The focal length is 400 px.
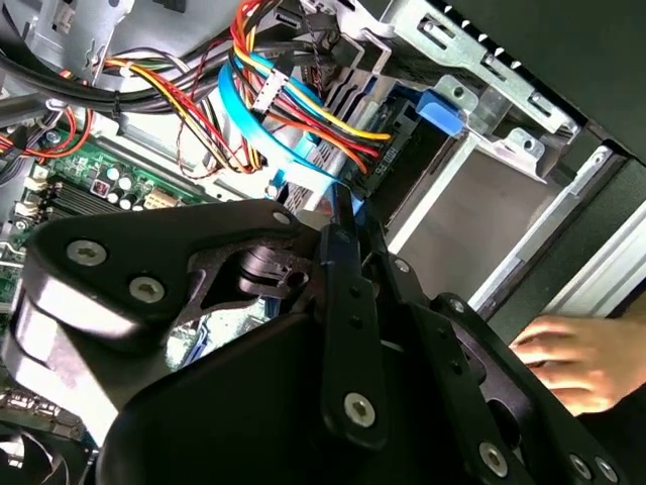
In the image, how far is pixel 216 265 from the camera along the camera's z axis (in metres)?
0.096

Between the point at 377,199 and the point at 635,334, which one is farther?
the point at 635,334

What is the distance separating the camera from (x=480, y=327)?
4.51 inches

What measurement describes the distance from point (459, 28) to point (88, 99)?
19.2 cm

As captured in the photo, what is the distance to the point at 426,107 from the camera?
13.8 centimetres

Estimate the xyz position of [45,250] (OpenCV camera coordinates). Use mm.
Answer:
(-47, 2, 67)

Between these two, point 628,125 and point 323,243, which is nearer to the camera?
point 323,243

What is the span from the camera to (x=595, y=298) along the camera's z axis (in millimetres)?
399

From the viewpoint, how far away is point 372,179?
15.2 cm

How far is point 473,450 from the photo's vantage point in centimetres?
6.6

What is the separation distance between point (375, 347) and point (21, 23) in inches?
11.43

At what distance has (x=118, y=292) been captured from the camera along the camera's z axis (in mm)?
67

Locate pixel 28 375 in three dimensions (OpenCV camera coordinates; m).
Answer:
(-0.057, 0.026, 0.077)

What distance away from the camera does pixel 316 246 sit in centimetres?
12.0

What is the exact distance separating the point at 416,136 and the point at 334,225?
5.4 centimetres

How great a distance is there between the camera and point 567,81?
5.06 inches

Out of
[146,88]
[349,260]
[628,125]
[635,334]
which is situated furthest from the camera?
[635,334]

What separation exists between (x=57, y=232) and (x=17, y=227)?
0.899 feet

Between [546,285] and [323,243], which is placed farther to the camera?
[546,285]

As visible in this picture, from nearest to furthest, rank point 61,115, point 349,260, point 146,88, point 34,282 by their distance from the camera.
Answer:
point 34,282 → point 349,260 → point 146,88 → point 61,115

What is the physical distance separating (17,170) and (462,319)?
295 mm

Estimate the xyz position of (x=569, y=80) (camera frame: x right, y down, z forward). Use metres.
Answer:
(0.081, -0.052, 0.128)
